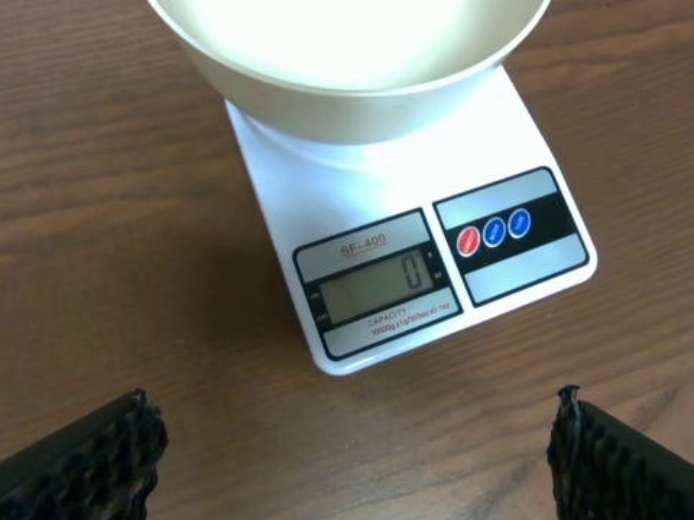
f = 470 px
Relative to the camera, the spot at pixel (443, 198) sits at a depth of 233 millimeters.
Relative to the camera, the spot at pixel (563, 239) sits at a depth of 233 millimeters.
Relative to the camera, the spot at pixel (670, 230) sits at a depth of 256 millimeters.
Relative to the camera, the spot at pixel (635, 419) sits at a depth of 223 millimeters.
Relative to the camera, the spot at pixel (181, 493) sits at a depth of 206 millimeters.
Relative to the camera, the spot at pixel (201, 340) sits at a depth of 227 millimeters.
